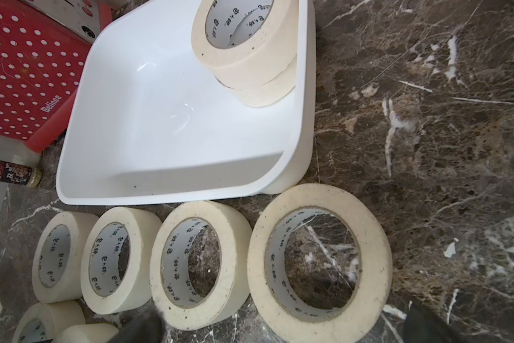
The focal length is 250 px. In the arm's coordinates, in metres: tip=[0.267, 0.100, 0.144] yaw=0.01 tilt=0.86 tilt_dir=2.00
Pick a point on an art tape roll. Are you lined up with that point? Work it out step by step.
Art tape roll: pixel (320, 330)
Spot straight below the gripper: (355, 288)
Error right in the image ≈ -0.020 m
Error up in the image ≈ -0.024 m
Image right, in the arm's axes = (cos(yaw), sin(yaw)) = (cos(0.01), sin(0.01)) = (1.000, 0.010)
Image up, in the arm's axes = (-sin(yaw), cos(yaw)) = (-0.010, 1.000)
Move = error right × image right + error up × image up = -0.020 × (1.000, 0.010) + (-0.024) × (-0.010, 1.000) = (-0.020, -0.024) m
New position = tip + move = (0.267, 0.100) + (-0.020, -0.024) = (0.247, 0.076) m
Distance to move = √((-0.020)² + (-0.024)²) = 0.031 m
Lined up (within 0.02 m)? 0.031 ≥ 0.02, so no
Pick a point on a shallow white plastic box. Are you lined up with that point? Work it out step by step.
Shallow white plastic box: pixel (164, 141)
Spot straight below the gripper: (355, 288)
Error right in the image ≈ -0.254 m
Error up in the image ≈ 0.171 m
Image right, in the arm's axes = (cos(yaw), sin(yaw)) = (cos(0.01), sin(0.01)) = (1.000, 0.010)
Image up, in the arm's axes = (-sin(yaw), cos(yaw)) = (-0.010, 1.000)
Move = error right × image right + error up × image up = -0.254 × (1.000, 0.010) + 0.171 × (-0.010, 1.000) = (-0.256, 0.168) m
New position = tip + move = (0.267, 0.100) + (-0.256, 0.168) = (0.011, 0.268) m
Distance to move = √((-0.256)² + 0.168²) = 0.306 m
Lined up (within 0.02 m)? 0.306 ≥ 0.02, so no
